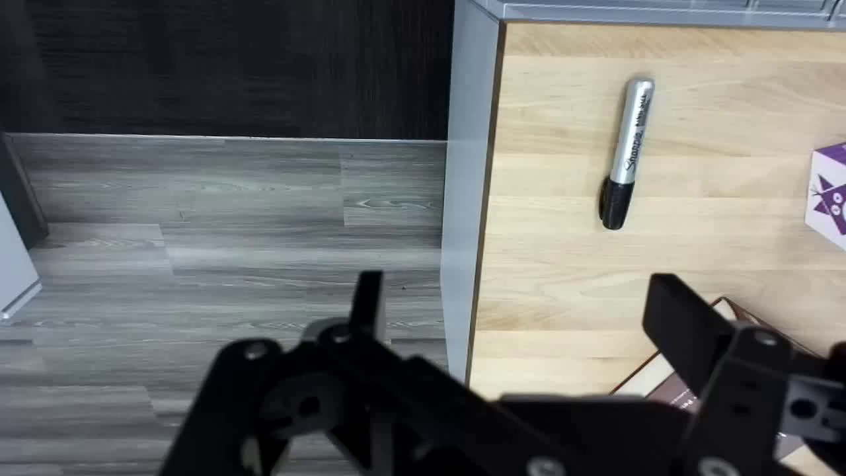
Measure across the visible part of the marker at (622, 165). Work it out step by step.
Real span ≈ 13.7 cm
Opposite edges: (607, 228), (645, 78)
Span in pixels = √((645 − 607)² + (228 − 78)²) = 155 px
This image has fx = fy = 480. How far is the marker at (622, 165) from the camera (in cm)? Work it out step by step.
Depth = focal length × real span / span in pixels = 480 × 13.7 / 155 = 42.4 cm
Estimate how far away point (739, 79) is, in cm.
41.4
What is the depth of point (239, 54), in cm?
117.9
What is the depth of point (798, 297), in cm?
53.7
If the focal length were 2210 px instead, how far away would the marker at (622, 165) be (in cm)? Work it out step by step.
Depth = focal length × real span / span in pixels = 2210 × 13.7 / 155 = 195.3 cm
